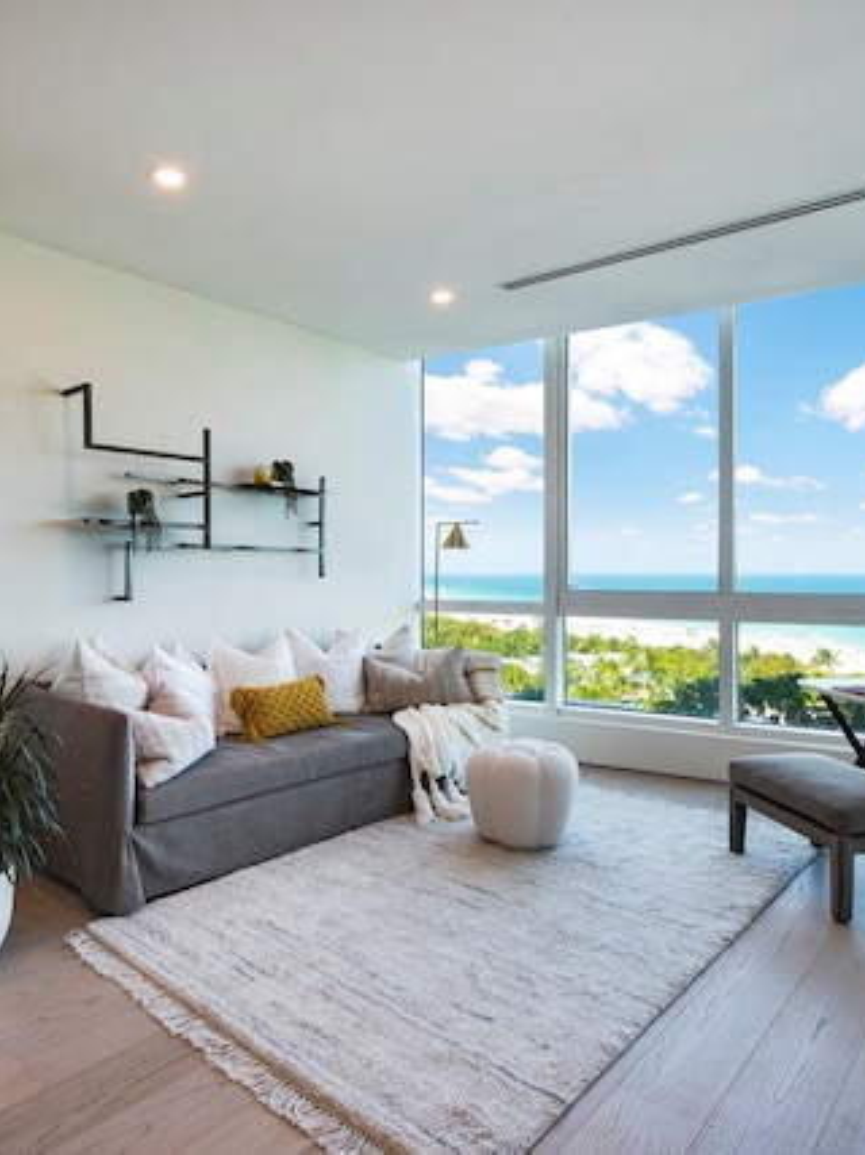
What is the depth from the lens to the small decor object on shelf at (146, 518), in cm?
390.2
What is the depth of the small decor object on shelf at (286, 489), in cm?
465.6
